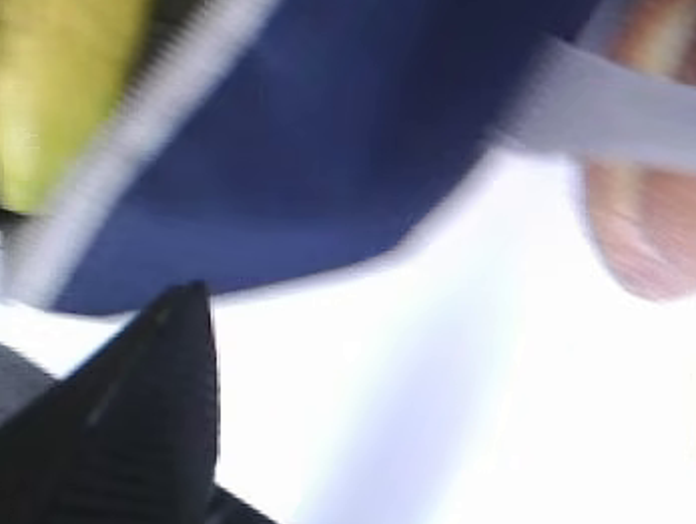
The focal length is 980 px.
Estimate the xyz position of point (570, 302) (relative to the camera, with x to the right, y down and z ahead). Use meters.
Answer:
(0.071, 0.013, 0.313)

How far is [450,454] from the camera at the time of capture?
34.7 cm

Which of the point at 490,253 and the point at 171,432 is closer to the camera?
the point at 171,432

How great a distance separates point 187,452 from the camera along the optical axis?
11.4cm

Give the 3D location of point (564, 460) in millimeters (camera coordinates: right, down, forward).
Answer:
(72, 66, 331)

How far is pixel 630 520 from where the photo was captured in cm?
32.8

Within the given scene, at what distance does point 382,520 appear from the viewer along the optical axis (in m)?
0.365

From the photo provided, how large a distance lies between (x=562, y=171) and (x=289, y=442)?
0.144 meters

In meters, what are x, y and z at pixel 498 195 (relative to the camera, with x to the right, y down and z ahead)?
(0.048, -0.021, 0.311)

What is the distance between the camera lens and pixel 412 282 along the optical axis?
1.091ft

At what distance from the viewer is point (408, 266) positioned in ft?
1.087

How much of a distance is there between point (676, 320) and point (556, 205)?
0.051m

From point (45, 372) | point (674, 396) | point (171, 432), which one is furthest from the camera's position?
point (45, 372)

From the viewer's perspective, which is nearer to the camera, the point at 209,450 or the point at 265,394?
the point at 209,450

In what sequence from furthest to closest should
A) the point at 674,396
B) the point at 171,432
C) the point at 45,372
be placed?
the point at 45,372
the point at 674,396
the point at 171,432

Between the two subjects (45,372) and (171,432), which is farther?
(45,372)

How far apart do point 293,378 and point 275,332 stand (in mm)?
18

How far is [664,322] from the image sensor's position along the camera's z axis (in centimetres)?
30.2

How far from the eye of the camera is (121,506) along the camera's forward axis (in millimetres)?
97

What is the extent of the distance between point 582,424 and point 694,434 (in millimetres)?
36

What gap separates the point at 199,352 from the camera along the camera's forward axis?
0.116 metres
